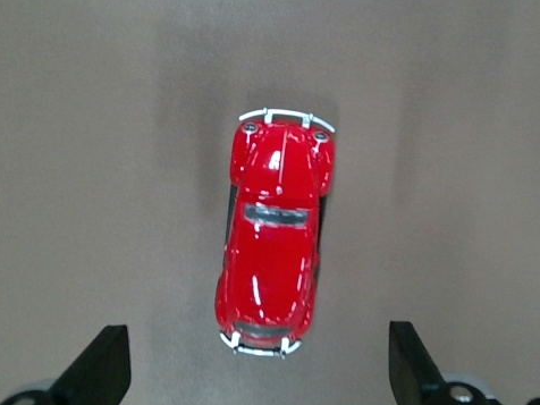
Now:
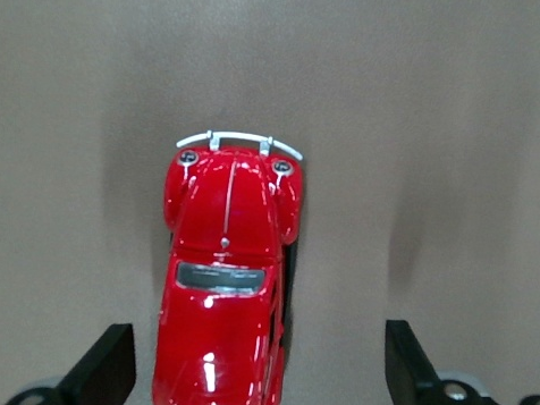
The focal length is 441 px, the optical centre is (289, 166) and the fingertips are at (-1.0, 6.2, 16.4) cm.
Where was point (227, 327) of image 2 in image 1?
[280, 252]
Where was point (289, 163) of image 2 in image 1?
[325, 134]
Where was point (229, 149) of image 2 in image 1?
[280, 122]
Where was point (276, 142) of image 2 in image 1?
[315, 118]
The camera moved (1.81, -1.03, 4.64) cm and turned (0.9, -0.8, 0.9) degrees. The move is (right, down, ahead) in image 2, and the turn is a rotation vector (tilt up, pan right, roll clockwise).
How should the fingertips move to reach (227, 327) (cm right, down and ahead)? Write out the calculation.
Same point in image 1: (280, 252)
Lens distortion: small
Corrected for the turn = (280, 252) rotated by (-0.9, 0.8, -0.9) degrees = (288, 259)
Disparity in y = 259 − 327 = -68 px
Pixels from centre = 259 − 166 = 93 px
Depth = (focal length × move down − pixels from centre × move ahead) ÷ disparity = (441 × (-1.03) − 93 × 4.64) ÷ (-68) = (-454.23 − 431.52) ÷ (-68) = -885.75 ÷ (-68) = 13.0 cm
Right of the camera = (x − centre x) × depth ÷ focal length = (227 − 289) × 13.0 ÷ 441 = -1.8 cm
Down from the camera = (y − centre y) × depth ÷ focal length = (327 − 166) × 13.0 ÷ 441 = 4.7 cm
From the fingertips = (right, down, depth) − fingertips = (-1.8, 4.7, 13.0) − (-1.0, 6.2, 16.4) = (-0.8, -1.5, -3.4) cm
Is that point where the fingertips would close? maybe
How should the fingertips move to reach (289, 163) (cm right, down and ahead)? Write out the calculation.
Same point in image 1: (325, 134)
Lens distortion: small
Corrected for the turn = (325, 134) rotated by (-0.9, 0.8, -0.9) degrees = (331, 140)
Disparity in x = 331 − 289 = 42 px
Pixels from centre = 331 − 289 = 42 px
Depth = (focal length × move right − pixels from centre × move ahead) ÷ disparity = (441 × 1.81 − 42 × 4.64) ÷ 42 = (798.21 − 194.88) ÷ 42 = 603.33 ÷ 42 = 14.4 cm
Right of the camera = (x − centre x) × depth ÷ focal length = (289 − 289) × 14.4 ÷ 441 = 0.0 cm
Down from the camera = (y − centre y) × depth ÷ focal length = (163 − 166) × 14.4 ÷ 441 = -0.1 cm
From the fingertips = (right, down, depth) − fingertips = (0.0, -0.1, 14.4) − (-1.0, 6.2, 16.4) = (1.0, -6.3, -2.0) cm
Is that point where the fingertips would close? no
